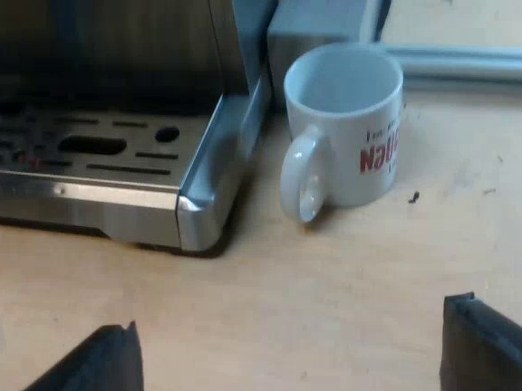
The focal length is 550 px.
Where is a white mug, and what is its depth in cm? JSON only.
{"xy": [343, 87], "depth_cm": 42.5}
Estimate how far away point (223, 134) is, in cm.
42.2
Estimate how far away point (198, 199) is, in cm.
38.2
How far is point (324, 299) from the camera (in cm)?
38.0
